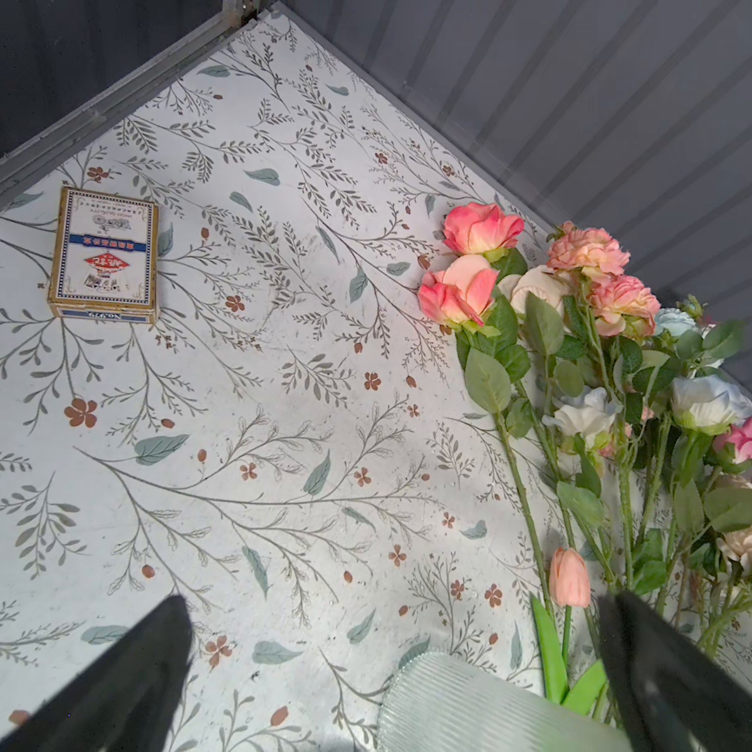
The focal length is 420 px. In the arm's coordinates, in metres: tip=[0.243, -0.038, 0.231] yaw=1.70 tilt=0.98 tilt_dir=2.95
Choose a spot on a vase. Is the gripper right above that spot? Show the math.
Vase: pixel (479, 710)
Going straight down, the gripper lands at: (250, 601)
Gap right in the picture ≈ 0.116 m
Gap up in the picture ≈ -0.050 m
Picture right, in the arm's axes = (cos(yaw), sin(yaw)) = (cos(1.70), sin(1.70)) = (-0.129, 0.992)
Picture up, in the arm's axes = (-sin(yaw), cos(yaw)) = (-0.992, -0.129)
Move = gap right × picture right + gap up × picture up = 0.116 × (-0.129, 0.992) + (-0.050) × (-0.992, -0.129) = (0.035, 0.122) m
Target = tip + move = (0.243, -0.038) + (0.035, 0.122) = (0.278, 0.084) m
Length of the move = √(0.035² + 0.122²) = 0.127 m
Lined up (within 0.02 m)? 0.127 ≥ 0.02, so no
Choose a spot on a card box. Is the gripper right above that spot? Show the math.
Card box: pixel (103, 254)
Going straight down, the gripper lands at: (250, 601)
Gap right in the picture ≈ -0.130 m
Gap up in the picture ≈ 0.203 m
Picture right, in the arm's axes = (cos(yaw), sin(yaw)) = (cos(1.70), sin(1.70)) = (-0.129, 0.992)
Picture up, in the arm's axes = (-sin(yaw), cos(yaw)) = (-0.992, -0.129)
Move = gap right × picture right + gap up × picture up = -0.130 × (-0.129, 0.992) + 0.203 × (-0.992, -0.129) = (-0.185, -0.155) m
Target = tip + move = (0.243, -0.038) + (-0.185, -0.155) = (0.058, -0.193) m
Length of the move = √((-0.185)² + (-0.155)²) = 0.241 m
Lined up (within 0.02 m)? 0.241 ≥ 0.02, so no
